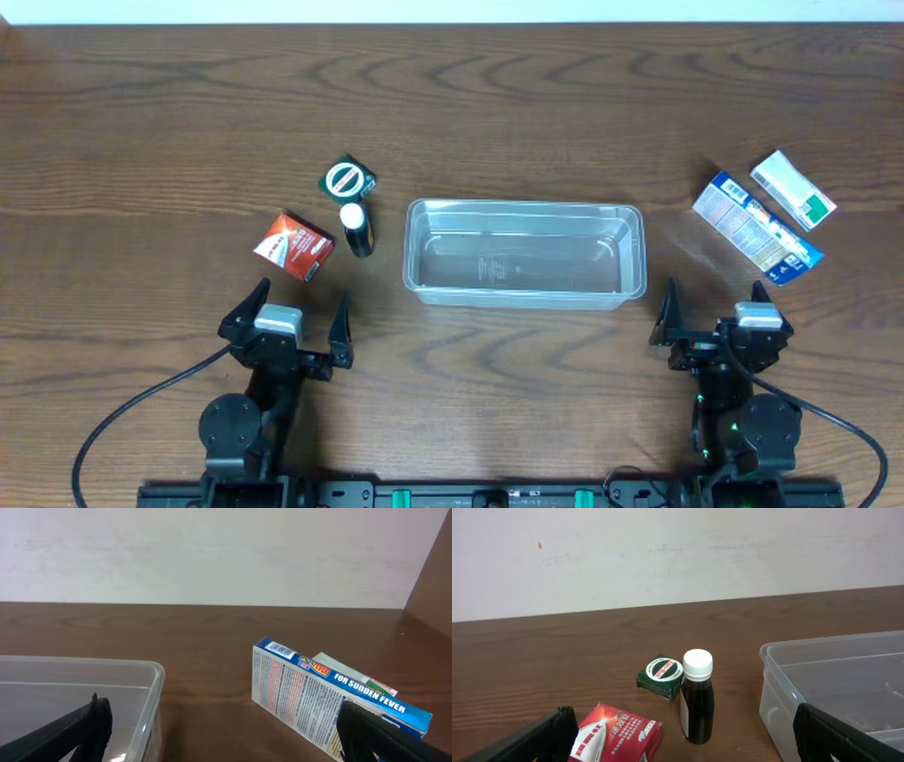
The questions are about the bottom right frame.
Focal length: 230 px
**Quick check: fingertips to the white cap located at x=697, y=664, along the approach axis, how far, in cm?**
Roughly 11.7 cm.

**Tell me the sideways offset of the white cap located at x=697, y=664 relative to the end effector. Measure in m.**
That's 0.018 m right.

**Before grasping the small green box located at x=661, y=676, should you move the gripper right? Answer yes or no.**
No

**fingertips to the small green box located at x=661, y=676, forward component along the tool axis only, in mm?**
Roughly 206 mm.

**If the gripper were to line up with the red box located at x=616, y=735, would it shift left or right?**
Left, no doubt.

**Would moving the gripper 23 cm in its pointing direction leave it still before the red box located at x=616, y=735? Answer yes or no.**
No

